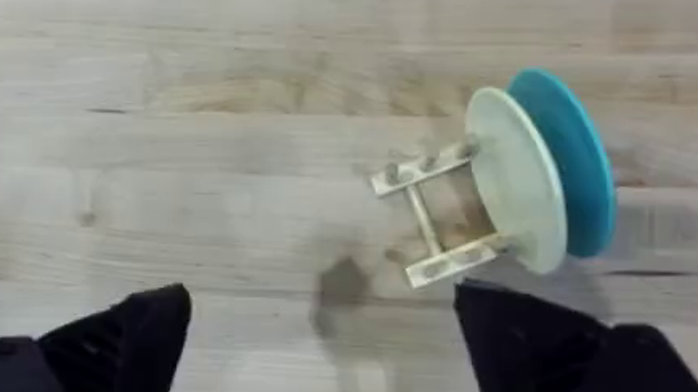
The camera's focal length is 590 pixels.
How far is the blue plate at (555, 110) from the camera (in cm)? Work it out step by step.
Physical span ≈ 10.2 cm
Edge pixels: (537, 69), (604, 248)
Apparent span = √((604 - 537)² + (248 - 69)²) = 191 px
Distance from the camera = focal length × physical span / apparent span = 590 × 10.2 / 191 = 31.5 cm
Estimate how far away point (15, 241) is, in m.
0.460
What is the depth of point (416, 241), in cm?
41.7
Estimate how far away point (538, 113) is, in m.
0.326
